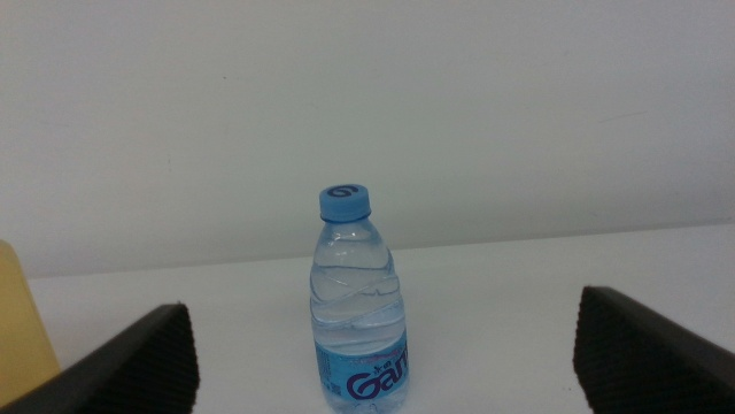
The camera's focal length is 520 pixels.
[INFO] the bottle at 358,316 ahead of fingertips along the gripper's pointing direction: 17.9cm
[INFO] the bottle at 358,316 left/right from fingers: Left by 1.1cm
